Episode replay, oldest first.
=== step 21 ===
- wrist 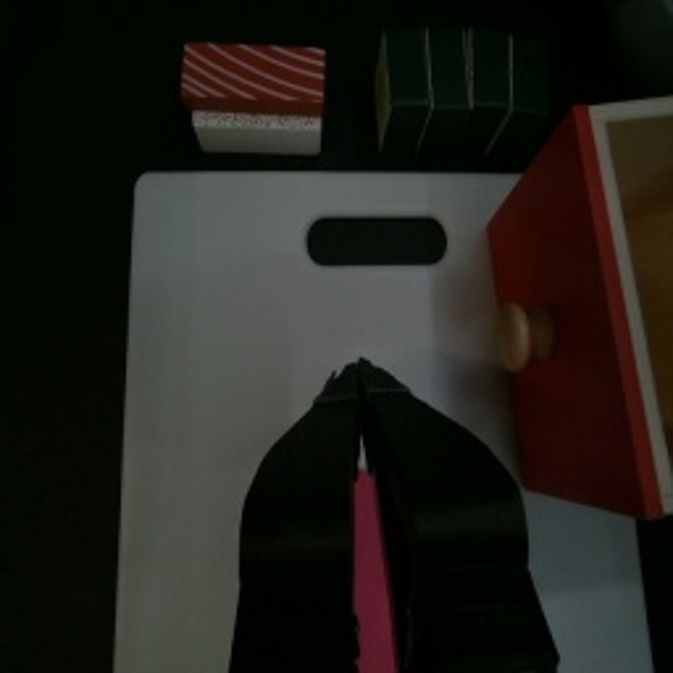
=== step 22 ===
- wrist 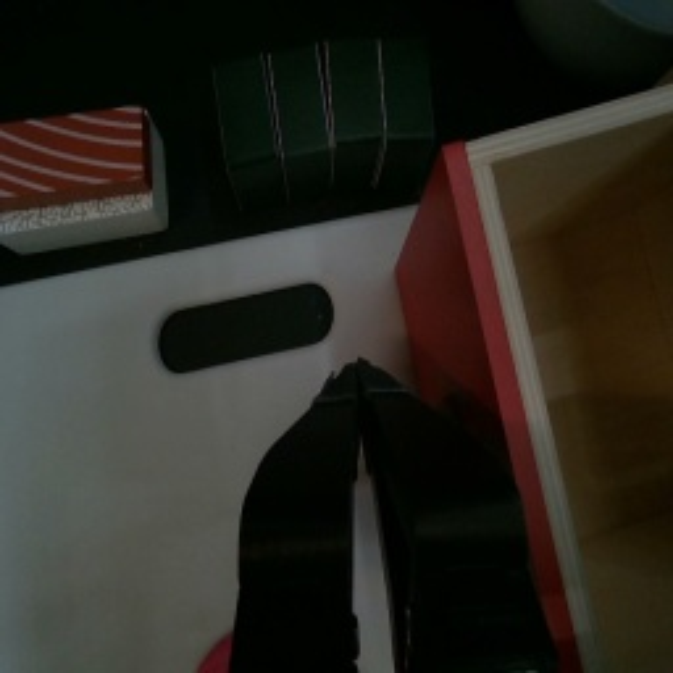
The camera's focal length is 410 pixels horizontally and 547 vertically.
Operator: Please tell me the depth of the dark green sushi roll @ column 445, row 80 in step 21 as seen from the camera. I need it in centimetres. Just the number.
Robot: 21.5
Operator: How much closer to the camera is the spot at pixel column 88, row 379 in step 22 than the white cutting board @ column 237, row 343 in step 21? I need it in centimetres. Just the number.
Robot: 4.3
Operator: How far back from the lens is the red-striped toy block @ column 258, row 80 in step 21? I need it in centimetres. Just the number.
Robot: 21.3
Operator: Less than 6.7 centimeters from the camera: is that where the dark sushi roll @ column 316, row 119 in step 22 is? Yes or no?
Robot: No
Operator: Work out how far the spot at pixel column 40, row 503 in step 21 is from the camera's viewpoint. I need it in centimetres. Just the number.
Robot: 20.7
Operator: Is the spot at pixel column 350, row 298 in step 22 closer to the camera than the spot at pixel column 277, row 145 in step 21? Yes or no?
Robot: Yes
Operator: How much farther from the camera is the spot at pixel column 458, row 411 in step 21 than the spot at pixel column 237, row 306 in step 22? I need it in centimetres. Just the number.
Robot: 3.7
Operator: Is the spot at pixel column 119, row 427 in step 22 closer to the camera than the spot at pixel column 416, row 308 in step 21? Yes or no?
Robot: Yes
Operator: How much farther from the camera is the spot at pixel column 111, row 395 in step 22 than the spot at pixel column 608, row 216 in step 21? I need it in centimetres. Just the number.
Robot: 2.9
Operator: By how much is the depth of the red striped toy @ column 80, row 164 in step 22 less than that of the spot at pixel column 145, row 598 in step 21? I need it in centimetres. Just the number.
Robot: 3.8
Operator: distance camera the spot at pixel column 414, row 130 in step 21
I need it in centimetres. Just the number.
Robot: 22.7
